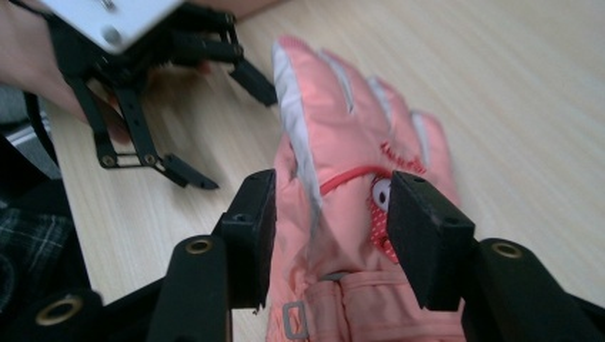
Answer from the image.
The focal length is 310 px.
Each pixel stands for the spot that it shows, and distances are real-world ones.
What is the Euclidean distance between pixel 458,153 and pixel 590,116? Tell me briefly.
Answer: 10.1 centimeters or so.
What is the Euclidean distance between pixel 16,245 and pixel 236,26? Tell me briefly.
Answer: 28.7 centimeters or so.
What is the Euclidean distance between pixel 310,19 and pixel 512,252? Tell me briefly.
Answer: 28.2 centimeters or so.
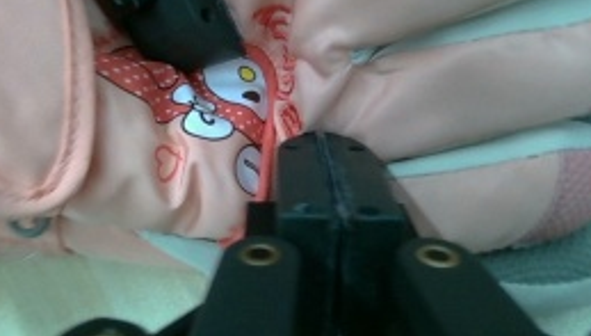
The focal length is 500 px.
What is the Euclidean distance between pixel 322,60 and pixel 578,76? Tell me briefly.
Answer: 4.2 centimeters or so.
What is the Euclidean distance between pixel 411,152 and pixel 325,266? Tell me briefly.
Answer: 3.2 centimeters or so.
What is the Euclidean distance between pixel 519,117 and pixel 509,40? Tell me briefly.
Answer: 1.4 centimeters or so.
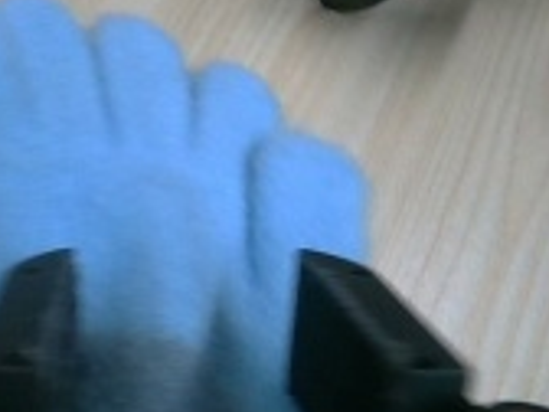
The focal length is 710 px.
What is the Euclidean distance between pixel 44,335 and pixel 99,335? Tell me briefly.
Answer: 2.2 centimeters or so.
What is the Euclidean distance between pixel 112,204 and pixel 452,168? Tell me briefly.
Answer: 9.4 centimeters or so.
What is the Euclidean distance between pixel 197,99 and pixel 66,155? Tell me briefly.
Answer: 4.0 centimeters or so.
